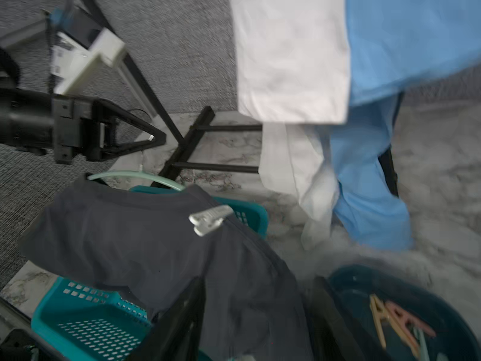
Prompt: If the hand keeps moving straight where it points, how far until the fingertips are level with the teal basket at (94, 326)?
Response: 5.5 inches

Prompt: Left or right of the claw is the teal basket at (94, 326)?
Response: left

